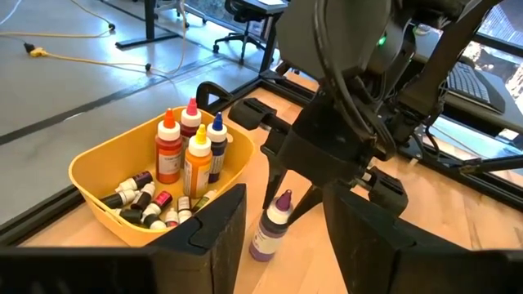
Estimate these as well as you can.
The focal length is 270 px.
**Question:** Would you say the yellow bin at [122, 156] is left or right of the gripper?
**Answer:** left

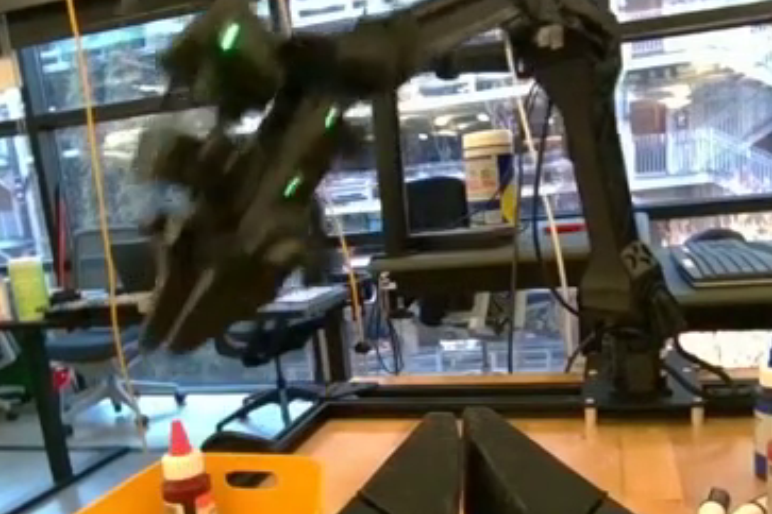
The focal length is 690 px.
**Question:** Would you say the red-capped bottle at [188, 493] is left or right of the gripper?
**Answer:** left

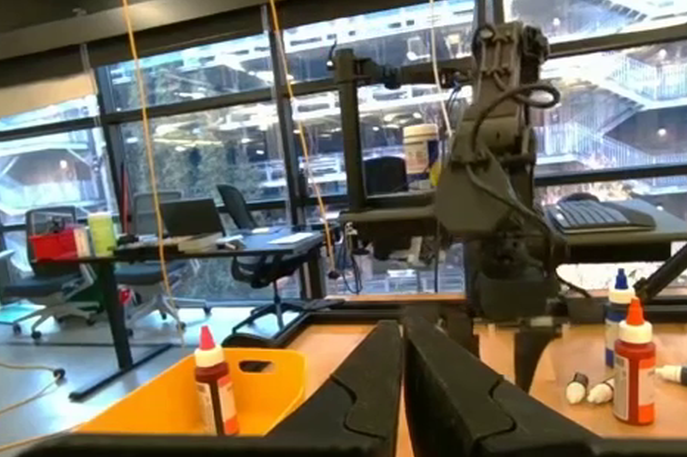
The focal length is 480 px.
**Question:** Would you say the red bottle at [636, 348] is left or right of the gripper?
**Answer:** right

